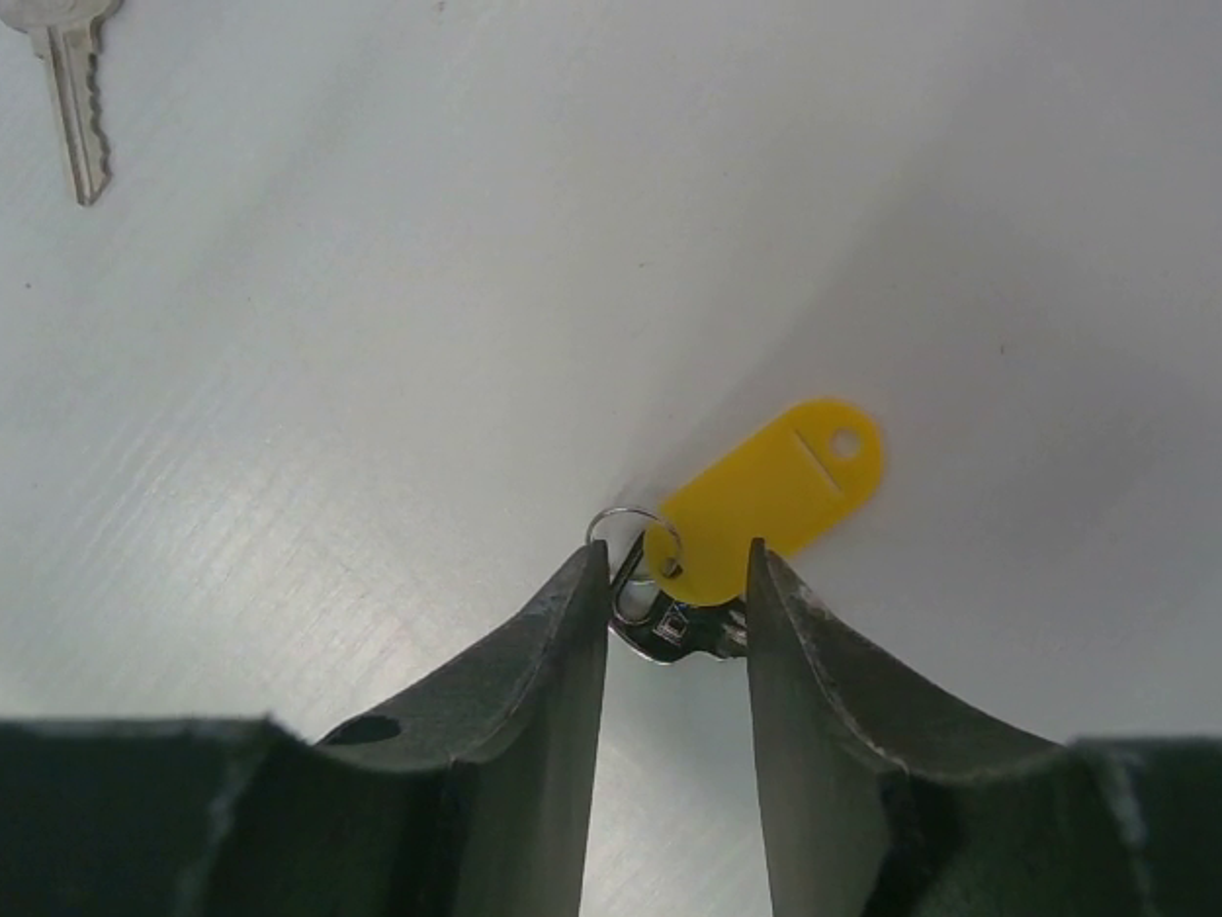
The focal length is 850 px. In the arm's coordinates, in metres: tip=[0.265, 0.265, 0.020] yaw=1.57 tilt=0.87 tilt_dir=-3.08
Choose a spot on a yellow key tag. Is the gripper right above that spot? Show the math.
Yellow key tag: pixel (800, 474)
Where the gripper would land: (678, 557)
Error right in the picture: about 0.023 m
Error up in the picture: about 0.016 m
Picture right, in the arm's axes = (cos(yaw), sin(yaw)) = (cos(1.57), sin(1.57)) = (0.001, 1.000)
Picture up, in the arm's axes = (-sin(yaw), cos(yaw)) = (-1.000, 0.001)
Move = error right * picture right + error up * picture up = 0.023 * (0.001, 1.000) + 0.016 * (-1.000, 0.001) = (-0.016, 0.023) m
New position = tip + move = (0.265, 0.265) + (-0.016, 0.023) = (0.249, 0.288) m
Length of the move = sqrt((-0.016)^2 + 0.023^2) = 0.028 m
Lined up (within 0.02 m)? 0.028 >= 0.02, so no
